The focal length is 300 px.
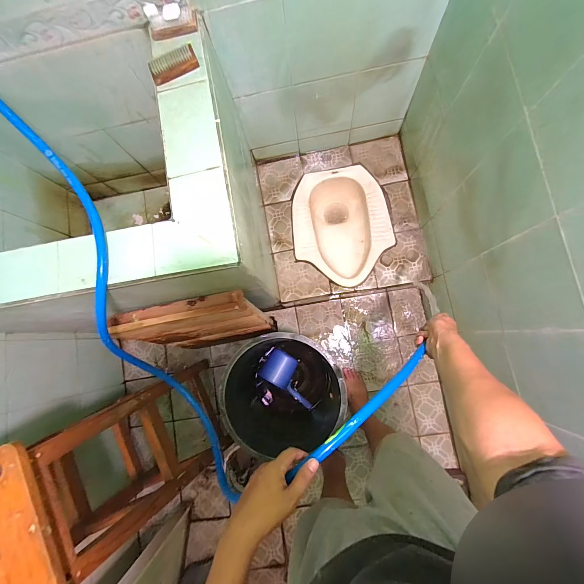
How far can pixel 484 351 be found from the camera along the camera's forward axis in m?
0.866

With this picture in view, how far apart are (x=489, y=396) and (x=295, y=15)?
3.012 feet

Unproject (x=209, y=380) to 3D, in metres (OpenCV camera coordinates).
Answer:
(-0.368, 0.392, 1.313)

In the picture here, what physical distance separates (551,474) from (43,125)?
4.660 feet

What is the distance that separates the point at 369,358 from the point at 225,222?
931 millimetres

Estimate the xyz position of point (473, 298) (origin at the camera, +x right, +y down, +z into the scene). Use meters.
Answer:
(0.533, 0.019, 0.872)

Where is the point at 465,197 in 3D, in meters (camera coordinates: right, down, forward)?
(0.487, -0.266, 0.833)

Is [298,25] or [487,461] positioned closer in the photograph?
[487,461]

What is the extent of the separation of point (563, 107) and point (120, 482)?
175.3 cm

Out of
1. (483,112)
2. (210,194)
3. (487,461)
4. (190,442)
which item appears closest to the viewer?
(487,461)

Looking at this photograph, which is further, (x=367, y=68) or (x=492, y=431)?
(x=367, y=68)

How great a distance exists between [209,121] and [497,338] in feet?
2.878

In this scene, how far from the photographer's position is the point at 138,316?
32.22 inches

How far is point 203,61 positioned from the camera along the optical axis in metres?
0.653

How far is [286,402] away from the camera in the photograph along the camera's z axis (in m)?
1.295

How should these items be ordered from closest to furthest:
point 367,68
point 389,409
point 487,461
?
point 487,461
point 367,68
point 389,409

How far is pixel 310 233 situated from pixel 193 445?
1096 millimetres

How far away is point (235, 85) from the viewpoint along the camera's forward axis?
0.900 m

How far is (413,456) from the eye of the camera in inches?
26.32

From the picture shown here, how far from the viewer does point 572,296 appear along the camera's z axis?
52.6 centimetres

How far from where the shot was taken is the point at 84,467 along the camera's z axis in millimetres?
1132

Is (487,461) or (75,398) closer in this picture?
(487,461)

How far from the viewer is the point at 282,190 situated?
49.24 inches
